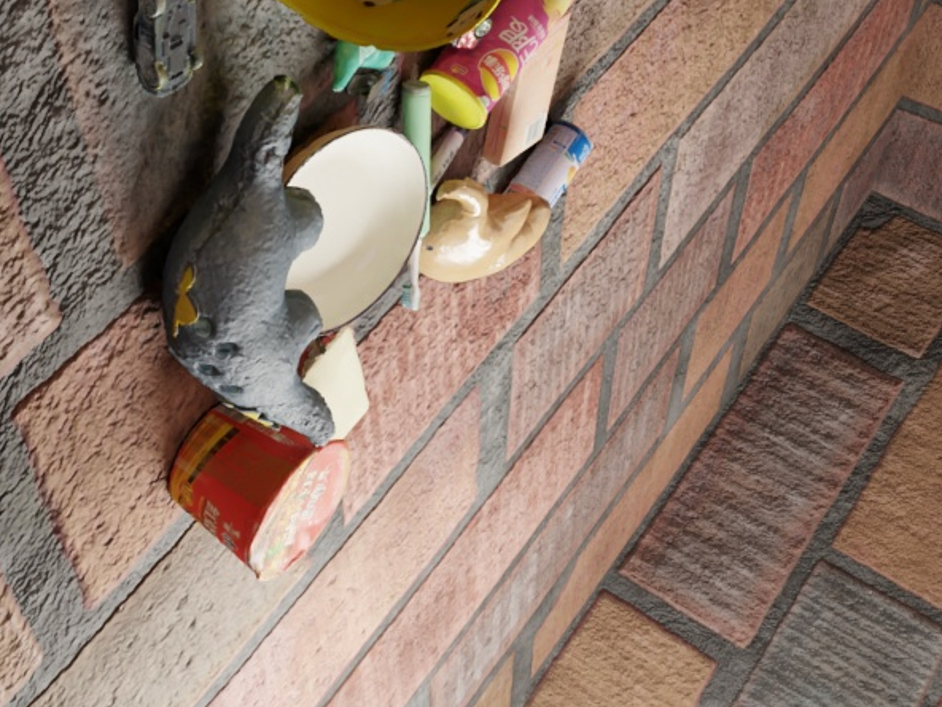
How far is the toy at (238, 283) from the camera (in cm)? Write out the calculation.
Opposite edges: (277, 75), (296, 433)
Real size across the line of sight ≈ 27.3 cm
Apparent size = √((296 - 277)² + (433 - 75)²) = 359 px
Focal length ≈ 1460 px
Depth = focal length × real size / apparent size = 1460 × 27.3 / 359 = 111.0 cm
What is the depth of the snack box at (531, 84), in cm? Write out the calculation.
Opposite edges: (570, 14), (484, 162)
Real size across the line of sight ≈ 17.6 cm
Apparent size = √((570 - 484)² + (162 - 14)²) = 171 px
Depth = focal length × real size / apparent size = 1460 × 17.6 / 171 = 150.3 cm
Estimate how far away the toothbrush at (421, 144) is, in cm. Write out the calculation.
Opposite edges: (417, 79), (415, 310)
Real size across the line of sight ≈ 21.1 cm
Apparent size = √((417 - 415)² + (310 - 79)²) = 231 px
Depth = focal length × real size / apparent size = 1460 × 21.1 / 231 = 133.4 cm
